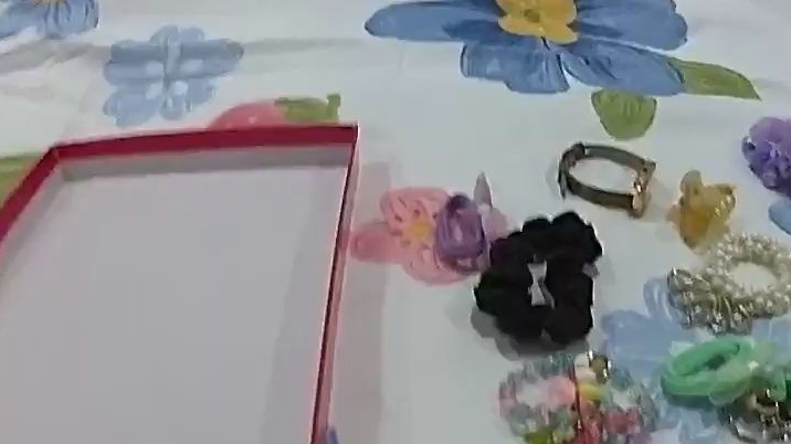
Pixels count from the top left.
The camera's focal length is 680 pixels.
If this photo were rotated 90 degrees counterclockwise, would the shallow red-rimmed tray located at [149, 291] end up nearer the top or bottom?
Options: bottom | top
bottom
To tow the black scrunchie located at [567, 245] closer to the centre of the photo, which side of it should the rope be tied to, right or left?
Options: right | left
left
